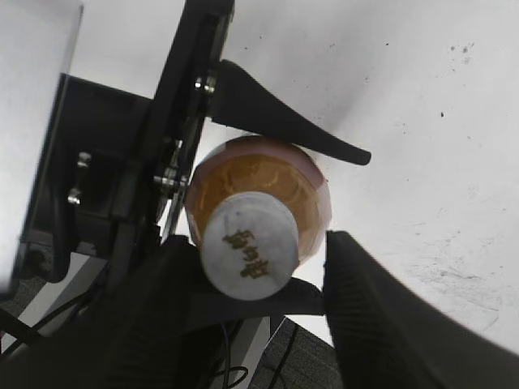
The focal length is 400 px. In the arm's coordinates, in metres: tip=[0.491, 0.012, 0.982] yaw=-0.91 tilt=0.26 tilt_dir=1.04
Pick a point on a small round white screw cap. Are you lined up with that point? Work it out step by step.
Small round white screw cap: at (249, 245)
Spot straight below the gripper: (257, 263)
Error right in the picture ≈ -0.002 m
Error up in the picture ≈ 0.008 m
Picture right, in the arm's axes = (cos(yaw), sin(yaw)) = (cos(-0.91), sin(-0.91)) = (0.614, -0.790)
Picture up, in the arm's axes = (-sin(yaw), cos(yaw)) = (0.790, 0.614)
Move = error right * picture right + error up * picture up = -0.002 * (0.614, -0.790) + 0.008 * (0.790, 0.614) = (0.005, 0.006) m
Goal = tip + move = (0.491, 0.012) + (0.005, 0.006) = (0.496, 0.018) m
Length of the move = sqrt(0.005^2 + 0.006^2) = 0.008 m
Lined up (within 0.02 m)? 0.008 < 0.02, so yes
